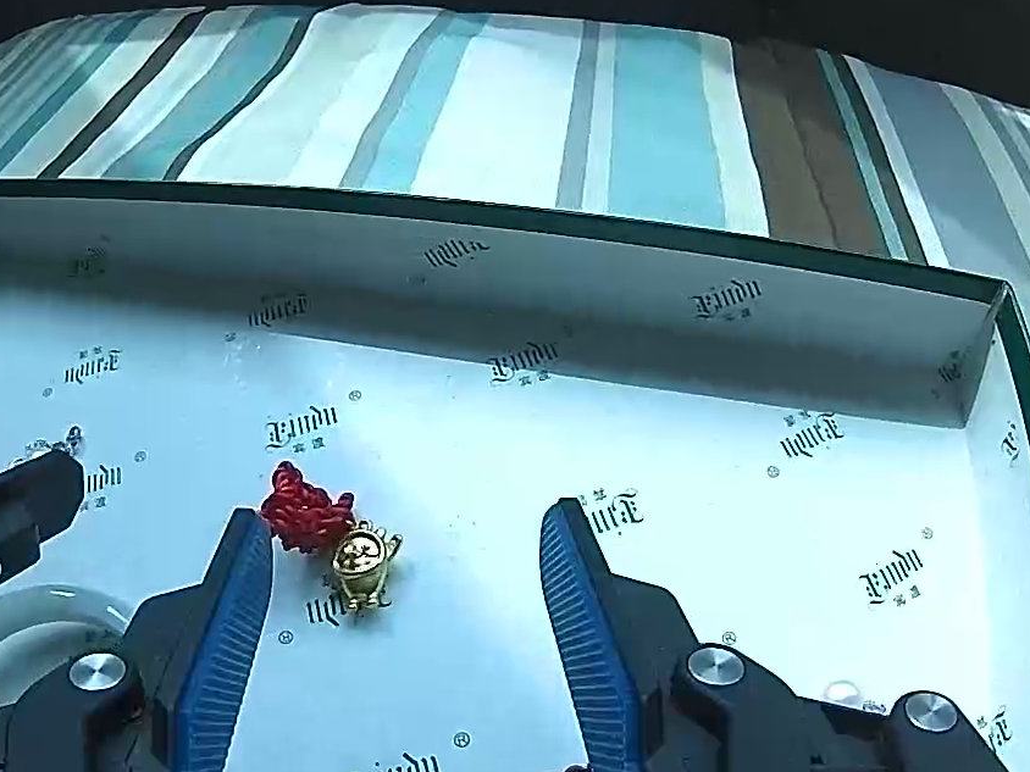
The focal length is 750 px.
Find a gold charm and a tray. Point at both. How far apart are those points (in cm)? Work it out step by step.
Gold charm: pixel (360, 561), depth ≈ 15.6 cm
Tray: pixel (808, 440), depth ≈ 16.7 cm
Offset across the image ≈ 11.3 cm
Depth offset = 16.7 - 15.6 = 1.1 cm
Straight-line distance = √(offset across the image² + depth offset²) = √(11.3² + 1.1²) = 11.4 cm
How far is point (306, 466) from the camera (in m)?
0.18
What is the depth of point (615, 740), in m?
0.07
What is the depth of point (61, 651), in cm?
15.3
